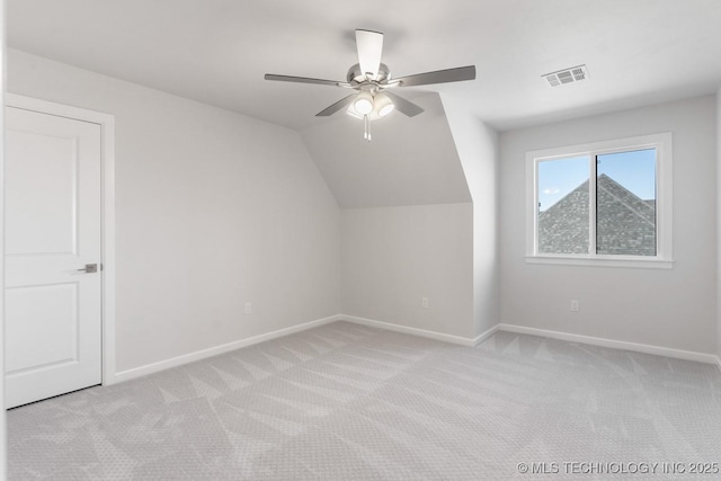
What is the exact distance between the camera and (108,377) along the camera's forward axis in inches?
118

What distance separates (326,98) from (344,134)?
790mm

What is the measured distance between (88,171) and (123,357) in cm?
151

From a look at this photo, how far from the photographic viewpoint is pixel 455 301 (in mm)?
4148

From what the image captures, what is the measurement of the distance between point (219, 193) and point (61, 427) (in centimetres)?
220

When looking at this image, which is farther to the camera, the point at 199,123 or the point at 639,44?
the point at 199,123

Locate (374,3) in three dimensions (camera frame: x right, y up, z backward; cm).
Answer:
(8, 128, -204)

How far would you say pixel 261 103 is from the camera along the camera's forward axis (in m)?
3.55

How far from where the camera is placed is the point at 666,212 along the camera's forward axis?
11.8ft

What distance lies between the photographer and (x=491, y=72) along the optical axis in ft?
9.52

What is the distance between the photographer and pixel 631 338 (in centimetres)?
379

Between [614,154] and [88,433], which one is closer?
[88,433]

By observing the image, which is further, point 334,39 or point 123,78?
point 123,78

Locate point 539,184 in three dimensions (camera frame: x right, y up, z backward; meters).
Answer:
(2.11, 0.67, -4.44)

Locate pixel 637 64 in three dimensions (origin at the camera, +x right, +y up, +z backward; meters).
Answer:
(2.04, 1.30, -2.78)

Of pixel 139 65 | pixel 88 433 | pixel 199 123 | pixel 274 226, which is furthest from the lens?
pixel 274 226

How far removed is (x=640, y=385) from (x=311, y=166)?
3.93 m

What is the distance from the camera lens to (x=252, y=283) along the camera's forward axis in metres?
4.07

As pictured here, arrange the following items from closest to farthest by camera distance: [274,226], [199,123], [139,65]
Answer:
[139,65], [199,123], [274,226]

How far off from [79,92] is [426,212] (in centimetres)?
338

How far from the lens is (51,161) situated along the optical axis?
2732 millimetres

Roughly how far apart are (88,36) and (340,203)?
10.5 feet

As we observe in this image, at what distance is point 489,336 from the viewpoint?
432 centimetres
